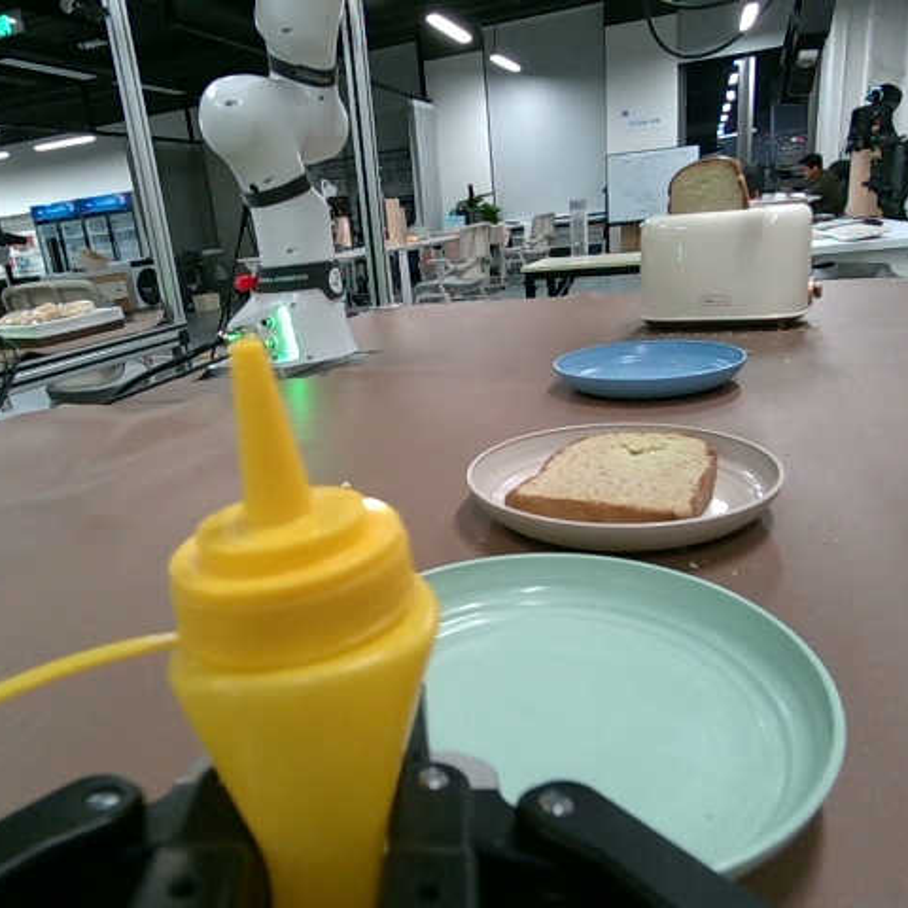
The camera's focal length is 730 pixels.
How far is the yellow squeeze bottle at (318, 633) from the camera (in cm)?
10.5
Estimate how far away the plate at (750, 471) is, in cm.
44.9
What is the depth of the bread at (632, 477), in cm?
46.2
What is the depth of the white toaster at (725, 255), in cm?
100.7
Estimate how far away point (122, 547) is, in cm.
50.1
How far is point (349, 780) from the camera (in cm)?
10.4
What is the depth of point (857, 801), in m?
0.235
